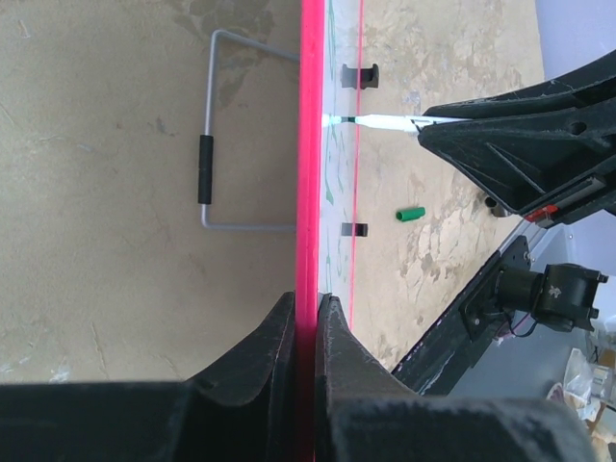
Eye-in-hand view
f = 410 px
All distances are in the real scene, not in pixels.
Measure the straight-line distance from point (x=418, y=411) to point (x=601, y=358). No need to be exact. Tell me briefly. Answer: My estimate is 114 cm.
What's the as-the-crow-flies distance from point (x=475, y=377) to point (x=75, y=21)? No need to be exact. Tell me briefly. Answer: Just about 66 cm.
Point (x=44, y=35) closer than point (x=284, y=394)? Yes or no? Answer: No
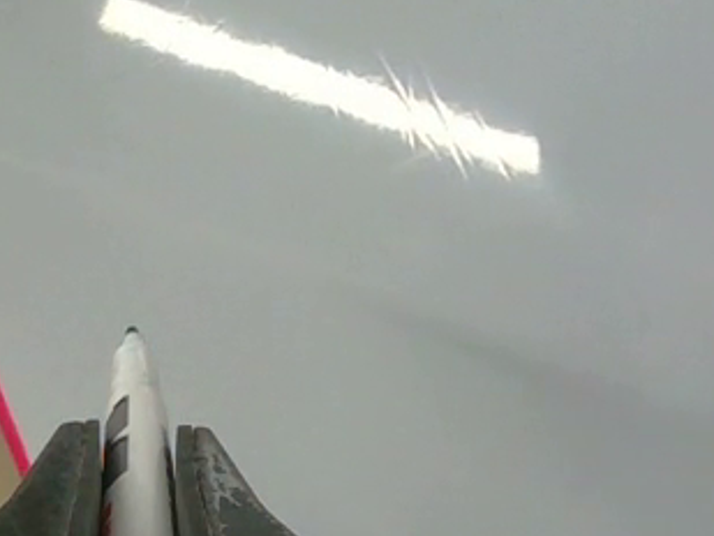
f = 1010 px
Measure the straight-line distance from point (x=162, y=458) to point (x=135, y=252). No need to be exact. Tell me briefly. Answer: My estimate is 20 cm.
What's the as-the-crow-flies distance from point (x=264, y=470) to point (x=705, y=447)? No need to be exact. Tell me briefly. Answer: Just about 12 cm.
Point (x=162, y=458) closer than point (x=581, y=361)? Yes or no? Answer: Yes
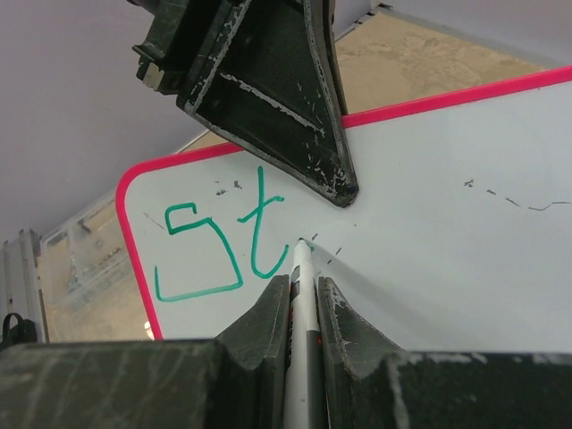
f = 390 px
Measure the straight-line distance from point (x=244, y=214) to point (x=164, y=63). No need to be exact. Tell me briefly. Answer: My estimate is 8 cm.
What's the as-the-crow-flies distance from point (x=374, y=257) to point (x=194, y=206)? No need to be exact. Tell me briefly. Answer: Just about 10 cm.
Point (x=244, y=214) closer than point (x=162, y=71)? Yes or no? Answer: No
